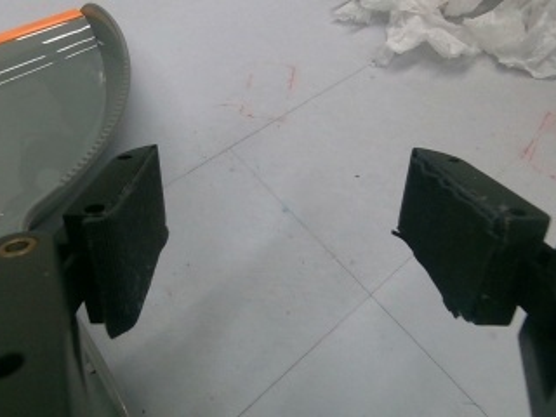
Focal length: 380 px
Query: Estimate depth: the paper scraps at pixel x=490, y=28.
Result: around 23.1 cm
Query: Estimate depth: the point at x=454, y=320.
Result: around 15.1 cm
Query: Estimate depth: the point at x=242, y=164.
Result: around 18.0 cm
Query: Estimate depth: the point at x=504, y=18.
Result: around 24.8 cm
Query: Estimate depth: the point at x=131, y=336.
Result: around 13.8 cm
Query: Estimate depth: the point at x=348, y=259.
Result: around 16.0 cm
